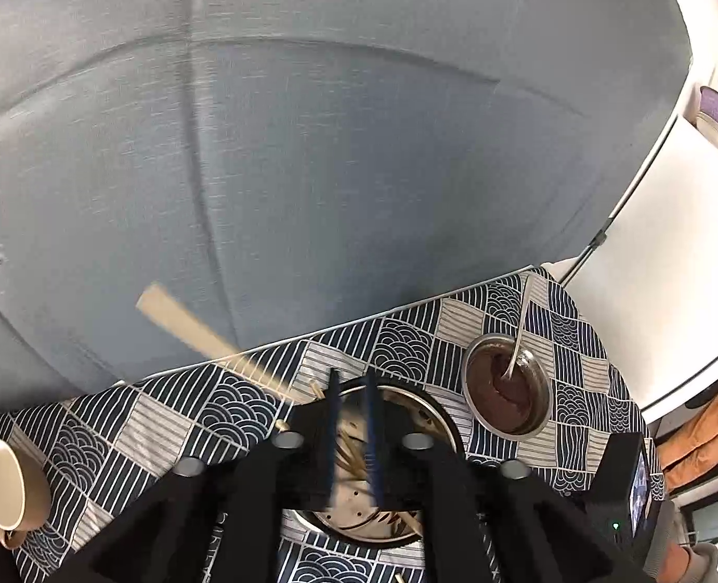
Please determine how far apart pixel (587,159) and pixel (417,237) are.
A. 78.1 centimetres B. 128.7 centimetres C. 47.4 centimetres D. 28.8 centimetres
D
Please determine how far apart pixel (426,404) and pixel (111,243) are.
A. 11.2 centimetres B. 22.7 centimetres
B
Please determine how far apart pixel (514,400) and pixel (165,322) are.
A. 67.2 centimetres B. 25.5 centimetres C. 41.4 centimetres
C
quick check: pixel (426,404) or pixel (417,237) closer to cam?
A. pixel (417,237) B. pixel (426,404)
B
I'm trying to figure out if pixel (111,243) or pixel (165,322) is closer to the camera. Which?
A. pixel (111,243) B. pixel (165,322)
A
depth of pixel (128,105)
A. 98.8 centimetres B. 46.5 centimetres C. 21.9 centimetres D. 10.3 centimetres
D
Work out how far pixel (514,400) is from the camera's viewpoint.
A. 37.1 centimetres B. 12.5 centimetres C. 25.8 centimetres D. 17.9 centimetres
A
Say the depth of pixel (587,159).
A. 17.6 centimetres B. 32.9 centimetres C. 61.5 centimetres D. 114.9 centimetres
B
